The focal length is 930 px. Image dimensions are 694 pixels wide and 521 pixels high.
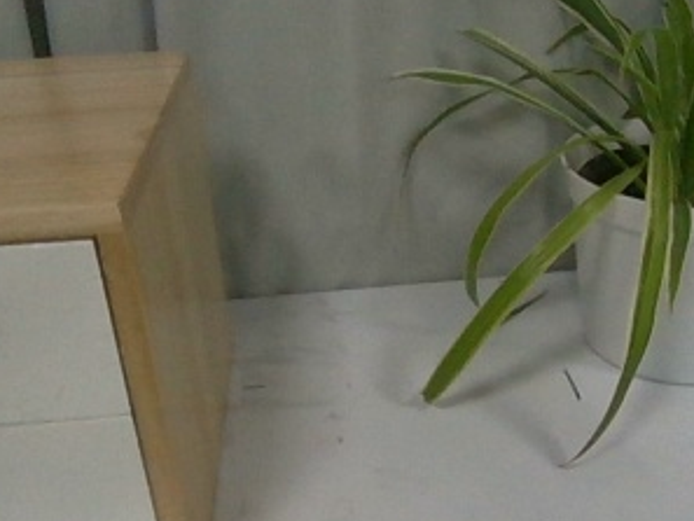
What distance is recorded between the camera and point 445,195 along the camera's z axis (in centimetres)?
69.8

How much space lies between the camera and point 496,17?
2.090ft

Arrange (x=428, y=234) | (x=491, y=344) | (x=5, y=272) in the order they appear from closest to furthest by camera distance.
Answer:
1. (x=5, y=272)
2. (x=491, y=344)
3. (x=428, y=234)

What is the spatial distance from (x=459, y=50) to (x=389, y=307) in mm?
195

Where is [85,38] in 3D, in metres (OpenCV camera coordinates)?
(-0.165, -0.140, 0.618)

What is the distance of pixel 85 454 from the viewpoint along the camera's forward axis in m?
0.39

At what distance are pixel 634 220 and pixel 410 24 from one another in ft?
0.67

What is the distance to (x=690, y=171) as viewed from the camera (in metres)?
0.58

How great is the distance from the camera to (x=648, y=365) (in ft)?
1.95

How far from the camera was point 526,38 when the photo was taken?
2.116ft

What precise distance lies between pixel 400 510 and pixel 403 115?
28.9 centimetres

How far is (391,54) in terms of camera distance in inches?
25.35

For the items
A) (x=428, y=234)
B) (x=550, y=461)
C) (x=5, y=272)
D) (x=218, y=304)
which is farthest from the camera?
(x=428, y=234)

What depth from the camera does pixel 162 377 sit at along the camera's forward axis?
39.1 centimetres

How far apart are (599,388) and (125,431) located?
329 millimetres

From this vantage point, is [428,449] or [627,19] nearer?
[428,449]

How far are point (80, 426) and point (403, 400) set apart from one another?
10.11 inches

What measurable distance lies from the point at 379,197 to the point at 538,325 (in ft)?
0.49

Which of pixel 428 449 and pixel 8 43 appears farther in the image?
pixel 8 43

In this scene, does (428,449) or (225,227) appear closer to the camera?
(428,449)

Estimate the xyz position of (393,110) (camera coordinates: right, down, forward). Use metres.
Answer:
(0.033, -0.103, 0.663)

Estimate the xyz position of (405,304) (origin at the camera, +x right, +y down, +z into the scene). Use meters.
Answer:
(0.045, 0.035, 0.714)

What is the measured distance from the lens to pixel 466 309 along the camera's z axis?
697 millimetres
